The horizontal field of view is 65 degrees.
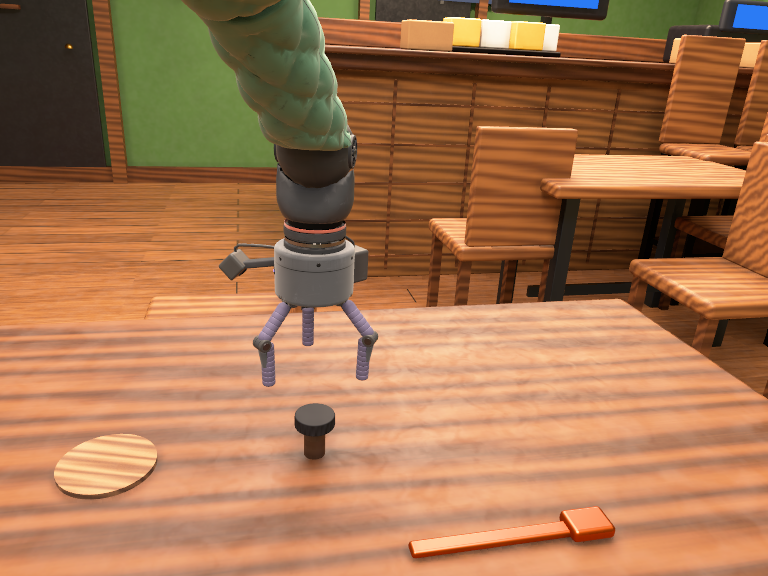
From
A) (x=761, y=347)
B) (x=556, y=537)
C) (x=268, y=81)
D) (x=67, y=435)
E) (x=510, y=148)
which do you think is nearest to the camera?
(x=268, y=81)

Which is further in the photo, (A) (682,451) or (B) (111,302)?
(B) (111,302)

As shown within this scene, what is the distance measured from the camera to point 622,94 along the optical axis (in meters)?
3.238

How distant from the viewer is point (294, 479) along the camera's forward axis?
2.091 feet

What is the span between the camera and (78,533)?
55.4 cm

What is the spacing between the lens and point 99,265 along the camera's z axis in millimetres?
3281

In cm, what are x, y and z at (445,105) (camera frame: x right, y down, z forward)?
(31.2, -92.6, 304.6)

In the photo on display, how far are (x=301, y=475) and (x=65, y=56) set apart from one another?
509.1 centimetres

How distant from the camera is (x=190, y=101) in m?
5.039

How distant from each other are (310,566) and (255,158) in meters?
5.110

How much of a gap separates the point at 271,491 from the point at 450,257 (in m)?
2.832

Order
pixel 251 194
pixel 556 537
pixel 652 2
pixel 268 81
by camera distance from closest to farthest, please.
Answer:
1. pixel 268 81
2. pixel 556 537
3. pixel 251 194
4. pixel 652 2

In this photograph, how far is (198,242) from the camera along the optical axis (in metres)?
3.733

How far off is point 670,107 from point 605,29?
115.14 inches

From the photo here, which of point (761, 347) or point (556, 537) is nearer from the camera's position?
point (556, 537)

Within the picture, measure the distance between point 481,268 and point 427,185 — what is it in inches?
23.73

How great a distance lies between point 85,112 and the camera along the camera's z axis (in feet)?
15.898

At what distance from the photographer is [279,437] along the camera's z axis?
2.308 feet

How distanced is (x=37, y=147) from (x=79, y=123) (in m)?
0.392

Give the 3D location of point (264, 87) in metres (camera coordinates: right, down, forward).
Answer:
(-0.084, -0.142, 0.424)

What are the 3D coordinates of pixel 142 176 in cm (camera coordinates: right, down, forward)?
(-206.1, -95.2, 512.3)

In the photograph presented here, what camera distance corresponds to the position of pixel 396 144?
3.067 meters

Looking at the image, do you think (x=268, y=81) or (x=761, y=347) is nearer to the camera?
(x=268, y=81)
